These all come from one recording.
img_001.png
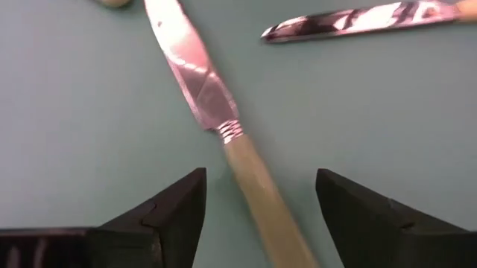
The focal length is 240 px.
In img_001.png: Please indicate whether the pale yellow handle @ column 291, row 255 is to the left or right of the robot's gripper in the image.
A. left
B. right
B
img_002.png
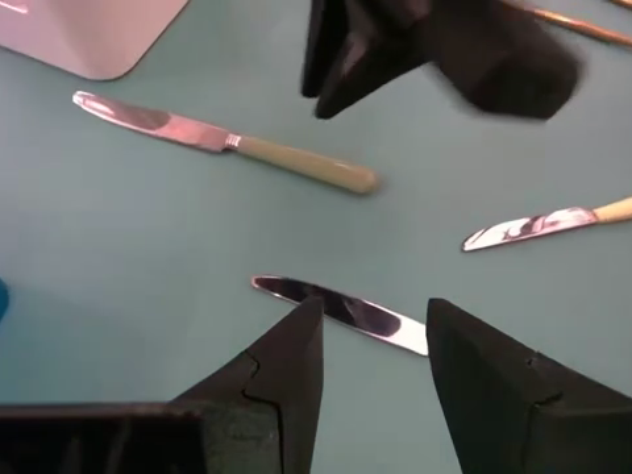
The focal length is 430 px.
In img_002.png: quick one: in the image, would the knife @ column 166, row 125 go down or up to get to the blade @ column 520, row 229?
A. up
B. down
B
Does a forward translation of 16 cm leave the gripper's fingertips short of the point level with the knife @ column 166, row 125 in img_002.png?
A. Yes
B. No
A
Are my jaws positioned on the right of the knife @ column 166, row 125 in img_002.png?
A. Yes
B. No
A
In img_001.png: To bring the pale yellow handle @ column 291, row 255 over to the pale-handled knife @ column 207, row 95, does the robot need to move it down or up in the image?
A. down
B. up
B
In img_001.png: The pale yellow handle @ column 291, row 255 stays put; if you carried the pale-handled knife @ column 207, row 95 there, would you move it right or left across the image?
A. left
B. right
B
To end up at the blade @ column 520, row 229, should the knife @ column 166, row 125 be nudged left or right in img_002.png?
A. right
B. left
A
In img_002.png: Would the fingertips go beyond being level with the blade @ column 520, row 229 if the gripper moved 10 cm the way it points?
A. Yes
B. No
B
